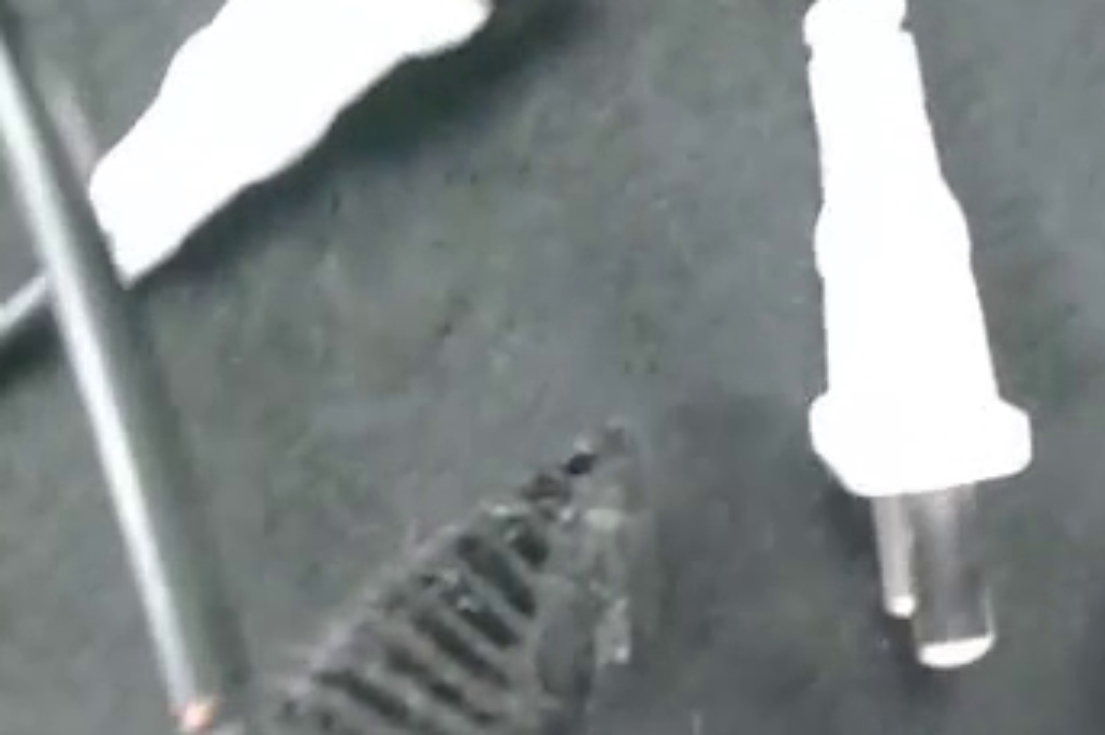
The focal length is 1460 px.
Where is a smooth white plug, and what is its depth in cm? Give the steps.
Location: (913, 417)
Endpoints: (806, 40), (937, 489)
Span in the image = sqrt((937 - 806)^2 + (489 - 40)^2) = 468 px
True span ≈ 4.0 cm
Distance = focal length * true span / span in the image = 1460 * 4.0 / 468 = 12.5 cm
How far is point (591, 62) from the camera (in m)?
0.13
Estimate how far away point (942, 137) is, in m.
0.13
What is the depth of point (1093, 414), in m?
0.14
